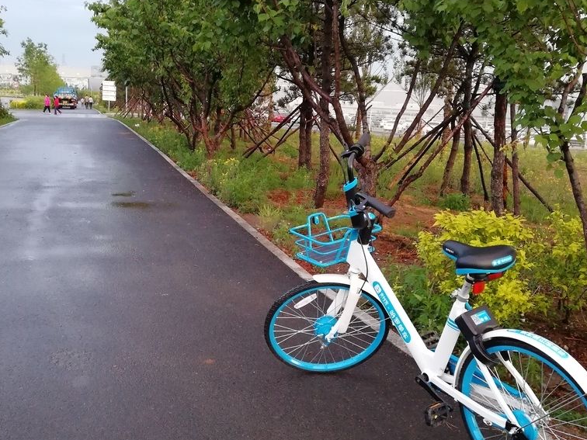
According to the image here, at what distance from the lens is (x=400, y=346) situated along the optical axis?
13.7 feet

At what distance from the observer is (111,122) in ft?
120

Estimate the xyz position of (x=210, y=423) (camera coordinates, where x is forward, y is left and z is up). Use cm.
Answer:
(302, 48, -118)

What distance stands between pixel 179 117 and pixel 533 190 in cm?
1207

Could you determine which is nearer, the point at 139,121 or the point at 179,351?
the point at 179,351

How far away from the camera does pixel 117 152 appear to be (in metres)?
16.9

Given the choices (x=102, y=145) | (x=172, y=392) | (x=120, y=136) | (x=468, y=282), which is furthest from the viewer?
(x=120, y=136)

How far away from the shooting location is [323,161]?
9283 mm

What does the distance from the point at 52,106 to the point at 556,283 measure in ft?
189

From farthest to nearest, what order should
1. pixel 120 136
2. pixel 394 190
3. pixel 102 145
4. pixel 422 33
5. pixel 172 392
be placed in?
1. pixel 120 136
2. pixel 102 145
3. pixel 394 190
4. pixel 422 33
5. pixel 172 392

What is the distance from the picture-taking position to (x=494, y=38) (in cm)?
424

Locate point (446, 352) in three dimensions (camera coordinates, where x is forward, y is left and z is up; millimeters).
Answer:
(2889, -809, -709)

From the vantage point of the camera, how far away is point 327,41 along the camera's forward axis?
26.2 ft

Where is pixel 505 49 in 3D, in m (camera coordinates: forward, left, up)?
(4.17, -1.60, 1.29)

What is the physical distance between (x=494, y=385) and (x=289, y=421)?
117 cm

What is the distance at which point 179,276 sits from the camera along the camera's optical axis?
550cm

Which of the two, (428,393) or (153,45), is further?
(153,45)

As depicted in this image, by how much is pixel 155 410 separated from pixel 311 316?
1.22 meters

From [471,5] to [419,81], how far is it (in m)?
7.26

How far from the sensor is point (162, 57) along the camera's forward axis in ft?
42.1

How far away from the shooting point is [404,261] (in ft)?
20.6

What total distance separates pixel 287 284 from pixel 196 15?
475 cm

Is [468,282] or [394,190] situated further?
[394,190]
